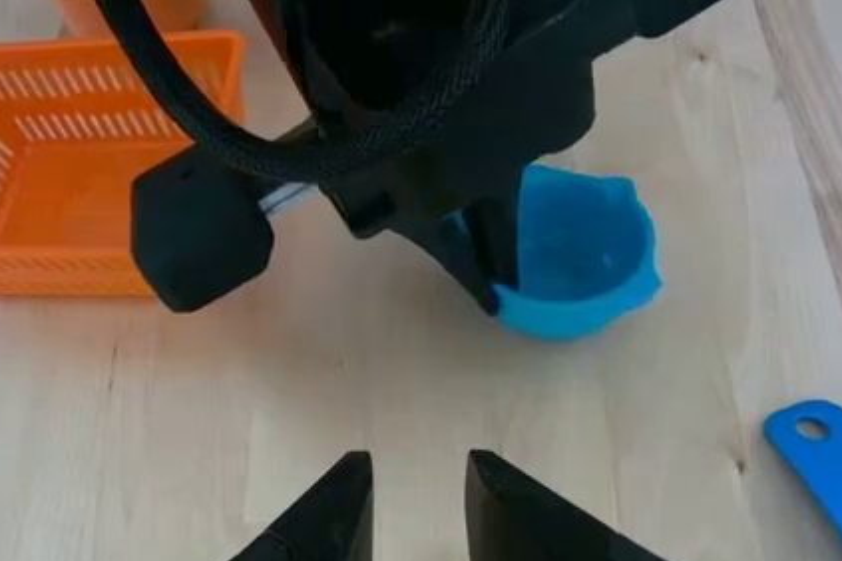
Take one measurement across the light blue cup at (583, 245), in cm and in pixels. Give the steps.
Physical span ≈ 6.2 cm
Endpoints: (570, 338), (593, 177)
Span in the image = √((593 - 570)² + (338 - 177)²) = 163 px
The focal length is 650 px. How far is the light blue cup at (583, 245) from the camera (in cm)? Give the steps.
Depth = focal length · physical span / span in the image = 650 · 6.2 / 163 = 24.7 cm
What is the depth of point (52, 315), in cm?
30.1
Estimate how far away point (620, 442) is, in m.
0.244
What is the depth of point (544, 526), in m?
0.077
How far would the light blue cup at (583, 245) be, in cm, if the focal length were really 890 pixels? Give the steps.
Depth = focal length · physical span / span in the image = 890 · 6.2 / 163 = 33.9 cm
